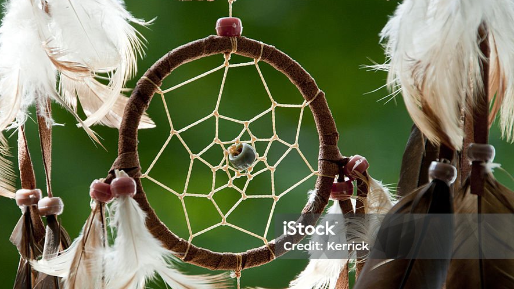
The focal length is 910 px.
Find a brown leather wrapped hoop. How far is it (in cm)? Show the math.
Location: (143, 101)
Endpoints: (208, 267), (243, 38)
Size in pixels = √((243 - 208)² + (267 - 38)²) = 232 px
Physical size ≈ 8.8 cm
Depth = focal length × physical size / size in pixels = 910 × 8.8 / 232 = 34.5 cm
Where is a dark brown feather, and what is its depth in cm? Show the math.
Location: (416, 162)
Endpoints: (406, 195), (422, 134)
Size in pixels = √((422 - 406)² + (195 - 134)²) = 63 px
Physical size ≈ 2.4 cm
Depth = focal length × physical size / size in pixels = 910 × 2.4 / 63 = 34.7 cm
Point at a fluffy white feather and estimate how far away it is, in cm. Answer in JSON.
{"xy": [137, 275], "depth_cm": 31.6}
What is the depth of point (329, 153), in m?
0.350
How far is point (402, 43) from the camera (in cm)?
30.9
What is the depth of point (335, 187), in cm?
35.3
